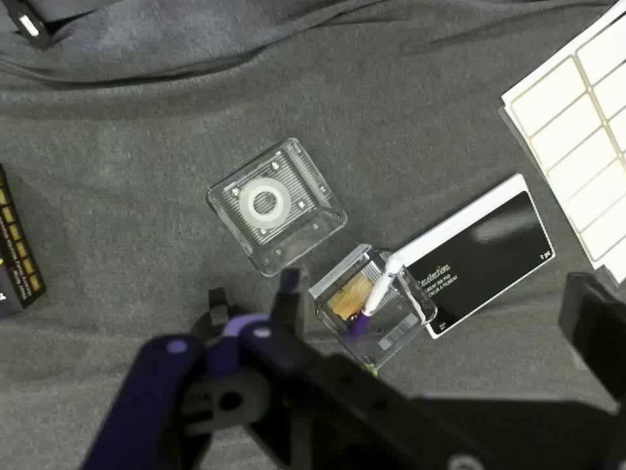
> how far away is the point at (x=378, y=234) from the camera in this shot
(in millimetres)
Estimated at 570 mm.
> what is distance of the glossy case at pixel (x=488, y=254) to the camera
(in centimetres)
Close to 60.3 cm.
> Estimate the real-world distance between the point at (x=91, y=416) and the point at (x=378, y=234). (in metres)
The distance is about 0.378 m.
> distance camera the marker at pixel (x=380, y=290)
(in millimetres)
The camera is 560 mm from the marker at pixel (x=380, y=290).
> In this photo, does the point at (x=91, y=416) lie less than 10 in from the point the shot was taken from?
No.
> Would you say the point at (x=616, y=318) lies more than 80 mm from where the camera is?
Yes.
